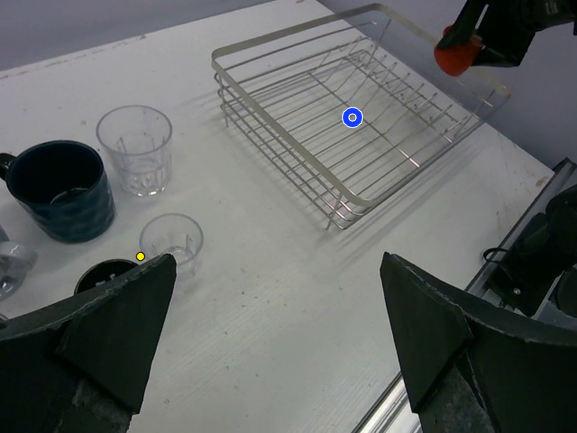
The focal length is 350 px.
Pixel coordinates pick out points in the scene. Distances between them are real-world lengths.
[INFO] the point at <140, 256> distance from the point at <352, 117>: 16.8 in
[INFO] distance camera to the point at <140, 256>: 16.2 in
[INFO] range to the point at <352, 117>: 25.0 in
